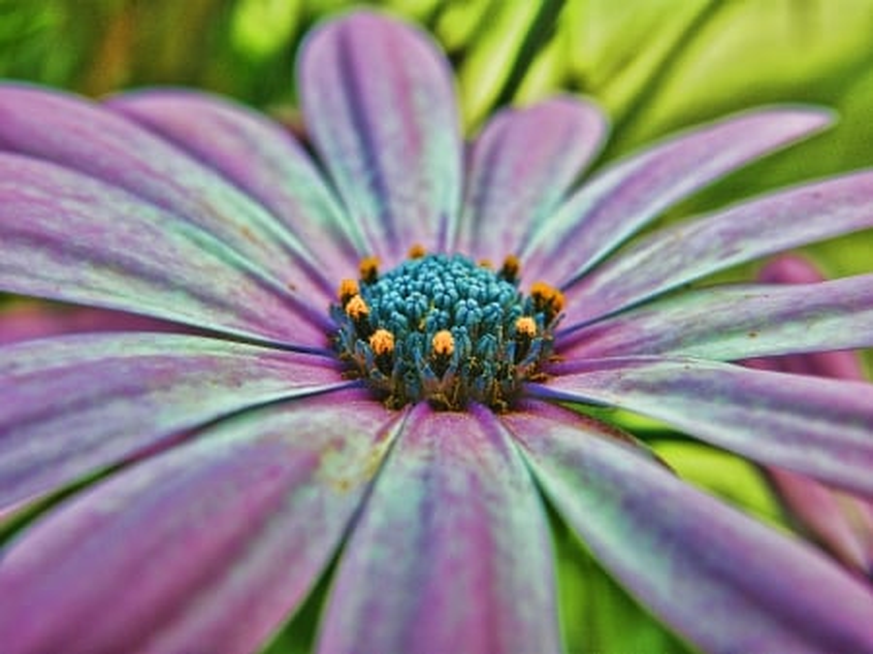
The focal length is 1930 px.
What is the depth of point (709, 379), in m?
0.10
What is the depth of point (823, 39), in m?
0.14
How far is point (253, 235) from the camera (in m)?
0.12
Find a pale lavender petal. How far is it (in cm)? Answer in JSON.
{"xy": [658, 187], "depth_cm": 11.8}
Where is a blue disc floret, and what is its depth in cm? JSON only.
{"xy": [445, 330], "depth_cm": 11.1}
